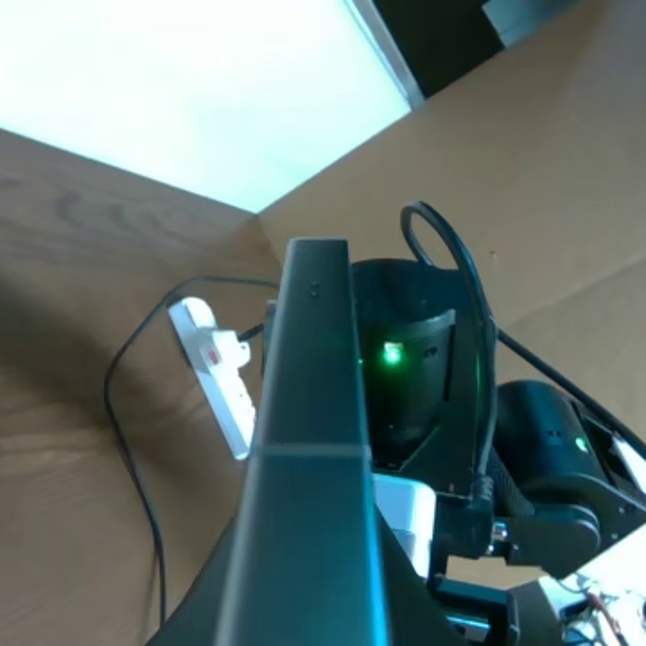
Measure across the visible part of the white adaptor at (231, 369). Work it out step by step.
Actual size: about 6.3 cm
Endpoints: (201, 384), (248, 362)
Size in the image = sqrt((248 - 201)^2 + (384 - 362)^2) = 52 px
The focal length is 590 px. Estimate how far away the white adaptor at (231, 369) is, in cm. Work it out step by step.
Depth = focal length * actual size / size in the image = 590 * 6.3 / 52 = 71.5 cm
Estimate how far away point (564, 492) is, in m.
0.245
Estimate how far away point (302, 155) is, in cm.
100.9
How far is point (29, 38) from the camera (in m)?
0.515
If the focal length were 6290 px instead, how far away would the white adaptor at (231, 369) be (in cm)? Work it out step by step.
Depth = focal length * actual size / size in the image = 6290 * 6.3 / 52 = 762.1 cm
